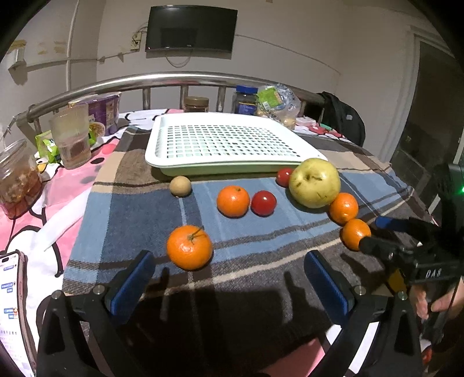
> If the red tomato seen at 263,202 stays put and the mandarin seen at 189,246 is nudged sideways toward it, is the mandarin seen at 189,246 nudged left or right?
right
> Passing an item from the spot of the red tomato seen at 263,202 to the spot of the metal rail seen at 144,81, which image direction does it move: left or right?
left
> A horizontal line sweeps up the photo from the bottom edge. Which of the mandarin seen at 189,246 or the metal rail seen at 144,81 does it touch first?
the mandarin
> In a re-render with exponential distance fog, which would show stronger contrast, the metal rail seen at 144,81 or the red tomato seen at 263,202?
the red tomato
